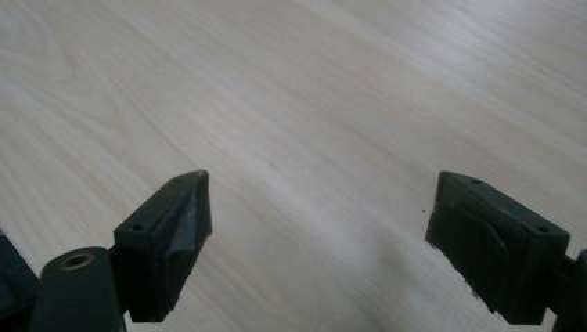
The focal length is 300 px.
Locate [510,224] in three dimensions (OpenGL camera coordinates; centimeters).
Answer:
(5.0, -1.4, -6.8)

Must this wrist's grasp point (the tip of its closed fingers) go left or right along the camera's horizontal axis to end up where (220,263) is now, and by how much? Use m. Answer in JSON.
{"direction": "left", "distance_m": 0.038}

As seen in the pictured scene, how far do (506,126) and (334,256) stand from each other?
4.30 inches

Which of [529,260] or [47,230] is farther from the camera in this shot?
[47,230]

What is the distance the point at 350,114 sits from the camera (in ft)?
0.502

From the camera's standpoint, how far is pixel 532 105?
6.09 inches

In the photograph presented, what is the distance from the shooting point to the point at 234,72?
0.540 feet

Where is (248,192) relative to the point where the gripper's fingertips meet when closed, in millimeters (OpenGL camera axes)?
(-29, -6, -23)

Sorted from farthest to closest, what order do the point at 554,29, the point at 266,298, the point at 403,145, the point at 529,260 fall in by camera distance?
the point at 554,29
the point at 403,145
the point at 266,298
the point at 529,260

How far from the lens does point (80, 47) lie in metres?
0.173

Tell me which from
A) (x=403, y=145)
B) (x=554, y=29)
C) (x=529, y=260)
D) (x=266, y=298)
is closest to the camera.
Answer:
(x=529, y=260)

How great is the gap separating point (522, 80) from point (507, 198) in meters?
0.123

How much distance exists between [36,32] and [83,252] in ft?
0.610

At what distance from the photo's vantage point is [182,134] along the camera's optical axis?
14.8 centimetres

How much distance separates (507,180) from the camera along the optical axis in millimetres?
137

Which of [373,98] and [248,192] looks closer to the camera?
[248,192]

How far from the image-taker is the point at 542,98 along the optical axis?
0.157 meters

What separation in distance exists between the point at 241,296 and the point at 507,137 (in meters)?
0.144

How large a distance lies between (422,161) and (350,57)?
71mm

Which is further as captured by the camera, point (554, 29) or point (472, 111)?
point (554, 29)

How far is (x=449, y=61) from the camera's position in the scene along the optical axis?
0.549ft

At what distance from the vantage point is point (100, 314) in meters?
0.048

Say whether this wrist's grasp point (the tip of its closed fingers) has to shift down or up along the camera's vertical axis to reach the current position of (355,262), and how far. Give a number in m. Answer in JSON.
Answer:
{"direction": "down", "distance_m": 0.033}

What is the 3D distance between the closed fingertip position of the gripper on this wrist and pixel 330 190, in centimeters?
2.5

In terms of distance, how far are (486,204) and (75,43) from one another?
0.714 ft

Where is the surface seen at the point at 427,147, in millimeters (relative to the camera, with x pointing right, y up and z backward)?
(65, 9, -145)

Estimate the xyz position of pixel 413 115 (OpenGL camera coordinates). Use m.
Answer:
(0.061, 0.026, -0.152)
